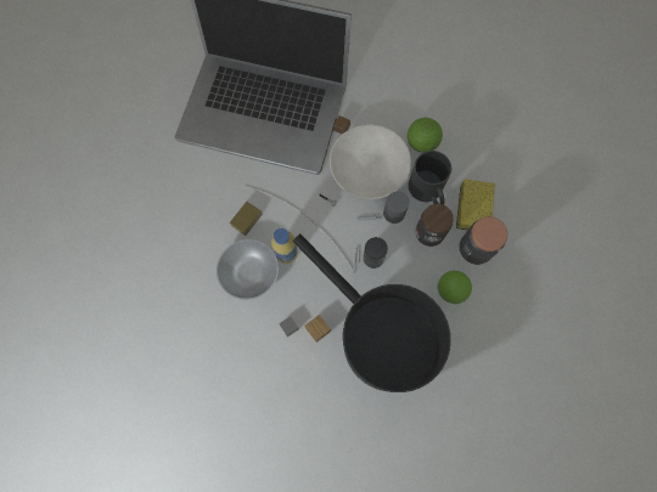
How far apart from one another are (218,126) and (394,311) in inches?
22.83

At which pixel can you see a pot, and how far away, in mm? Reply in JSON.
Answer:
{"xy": [389, 332], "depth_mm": 1118}

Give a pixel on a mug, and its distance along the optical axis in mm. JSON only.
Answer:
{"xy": [432, 173], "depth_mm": 1214}

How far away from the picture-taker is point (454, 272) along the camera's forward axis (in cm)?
110.0

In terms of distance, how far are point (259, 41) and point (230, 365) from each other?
0.710 m

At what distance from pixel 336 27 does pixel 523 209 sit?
0.560 m

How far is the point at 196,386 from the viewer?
3.600 ft

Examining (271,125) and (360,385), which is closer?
(360,385)

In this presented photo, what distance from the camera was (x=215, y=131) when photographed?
4.071 feet

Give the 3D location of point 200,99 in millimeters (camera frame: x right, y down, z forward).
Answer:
(-301, -346, 1265)

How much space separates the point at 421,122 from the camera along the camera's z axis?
3.865 feet

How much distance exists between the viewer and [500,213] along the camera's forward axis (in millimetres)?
1190

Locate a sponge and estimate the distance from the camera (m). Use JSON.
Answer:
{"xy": [475, 202], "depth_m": 1.160}

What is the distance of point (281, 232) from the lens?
3.441 feet

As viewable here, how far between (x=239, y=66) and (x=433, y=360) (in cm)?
80.9

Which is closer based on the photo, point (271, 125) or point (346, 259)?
point (346, 259)

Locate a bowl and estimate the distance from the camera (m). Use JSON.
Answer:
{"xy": [247, 270], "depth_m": 1.158}

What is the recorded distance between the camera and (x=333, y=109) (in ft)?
4.109

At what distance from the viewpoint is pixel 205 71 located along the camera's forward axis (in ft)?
4.218

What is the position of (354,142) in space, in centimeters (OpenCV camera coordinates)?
(5.9, -23.4, 122.1)

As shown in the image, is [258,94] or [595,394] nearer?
[595,394]
